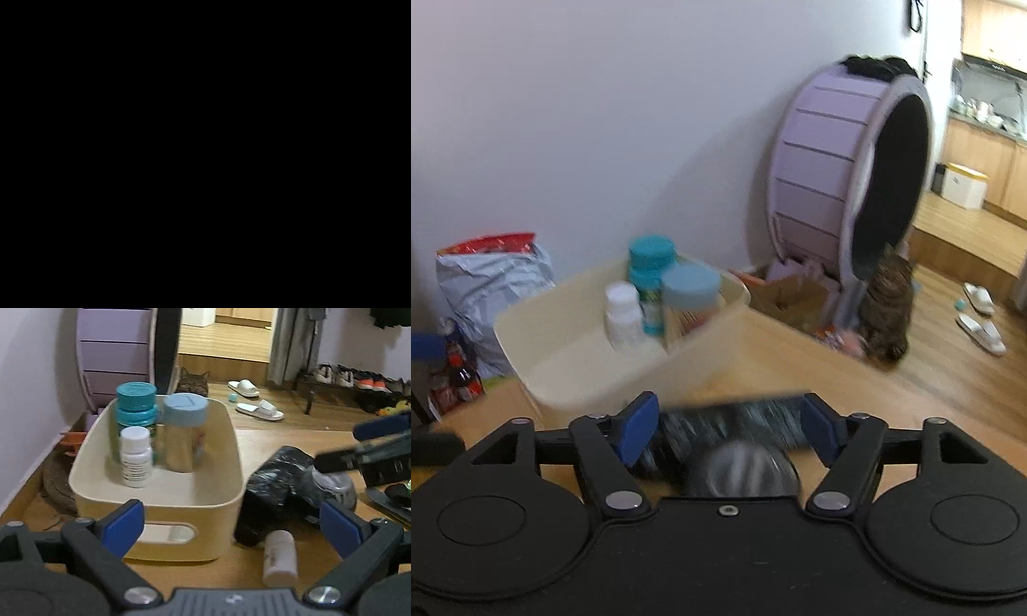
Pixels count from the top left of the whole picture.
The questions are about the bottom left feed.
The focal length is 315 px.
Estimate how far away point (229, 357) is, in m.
2.189
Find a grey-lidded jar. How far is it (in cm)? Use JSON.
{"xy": [336, 484], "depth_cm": 28.3}
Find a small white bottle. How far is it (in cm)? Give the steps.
Position in the image: (135, 456)
Opposite edges: (119, 457), (152, 456)
Span in the image = √((152 − 119)² + (457 − 456)²) = 33 px
Real span ≈ 3.4 cm
Depth = focal length × real span ÷ span in the image = 315 × 3.4 ÷ 33 = 32.5 cm
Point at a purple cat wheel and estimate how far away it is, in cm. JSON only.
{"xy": [128, 315], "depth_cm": 94.4}
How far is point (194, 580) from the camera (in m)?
0.232
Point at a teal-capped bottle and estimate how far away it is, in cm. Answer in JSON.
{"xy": [136, 408], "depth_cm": 32.2}
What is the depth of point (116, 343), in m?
0.975
